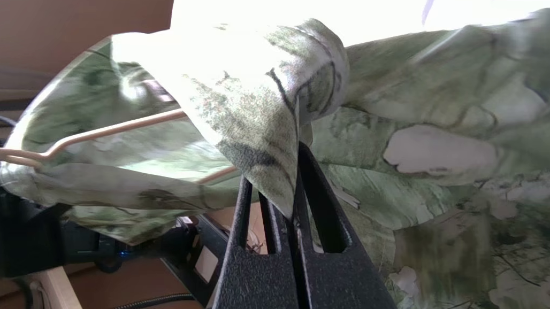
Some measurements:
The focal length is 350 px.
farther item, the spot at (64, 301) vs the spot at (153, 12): spot at (153, 12)
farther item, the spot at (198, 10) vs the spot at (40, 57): spot at (40, 57)
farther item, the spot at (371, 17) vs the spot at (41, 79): spot at (41, 79)
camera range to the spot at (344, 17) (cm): 44.9
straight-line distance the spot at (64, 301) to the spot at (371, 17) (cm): 120.0
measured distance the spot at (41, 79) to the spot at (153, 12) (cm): 57.4
